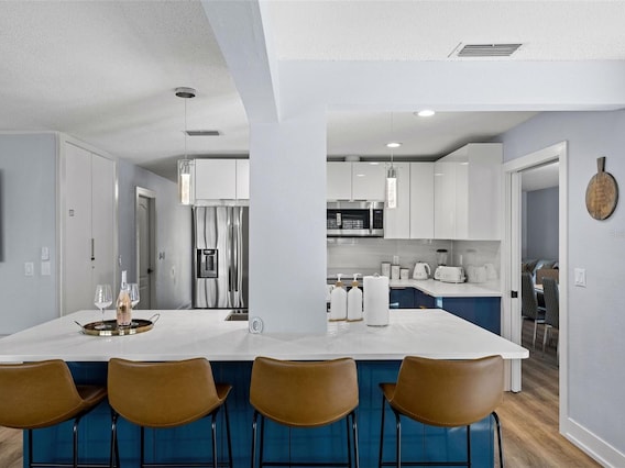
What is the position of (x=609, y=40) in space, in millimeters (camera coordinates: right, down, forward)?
(1486, -974, 2324)

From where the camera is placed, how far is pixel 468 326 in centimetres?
269

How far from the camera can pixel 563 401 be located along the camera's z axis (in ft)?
10.7

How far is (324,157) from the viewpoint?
2.59 meters

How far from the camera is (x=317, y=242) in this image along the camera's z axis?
2.59 metres

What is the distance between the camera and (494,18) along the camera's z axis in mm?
2045

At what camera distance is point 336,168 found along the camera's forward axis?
211 inches

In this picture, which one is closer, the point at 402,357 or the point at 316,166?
the point at 402,357

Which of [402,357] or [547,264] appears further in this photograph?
[547,264]

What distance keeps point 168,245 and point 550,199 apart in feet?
25.4

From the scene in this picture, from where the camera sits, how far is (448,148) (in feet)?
16.7

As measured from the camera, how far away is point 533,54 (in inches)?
97.6

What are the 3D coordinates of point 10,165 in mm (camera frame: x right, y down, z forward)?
(-2693, -613, 3944)

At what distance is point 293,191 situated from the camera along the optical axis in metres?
2.60

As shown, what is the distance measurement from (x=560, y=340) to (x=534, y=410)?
742mm

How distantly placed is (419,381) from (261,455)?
766mm

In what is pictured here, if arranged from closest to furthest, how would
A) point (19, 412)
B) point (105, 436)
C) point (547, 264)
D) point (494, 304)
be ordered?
point (19, 412)
point (105, 436)
point (494, 304)
point (547, 264)

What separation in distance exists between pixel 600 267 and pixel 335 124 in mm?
2264

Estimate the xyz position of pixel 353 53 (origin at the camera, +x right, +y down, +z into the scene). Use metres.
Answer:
(0.22, -0.98, 2.45)

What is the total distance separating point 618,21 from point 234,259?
14.0ft

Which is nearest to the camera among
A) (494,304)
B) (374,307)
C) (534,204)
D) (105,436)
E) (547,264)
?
(105,436)

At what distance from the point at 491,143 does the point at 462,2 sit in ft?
9.21

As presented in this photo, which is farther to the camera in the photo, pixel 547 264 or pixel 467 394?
pixel 547 264
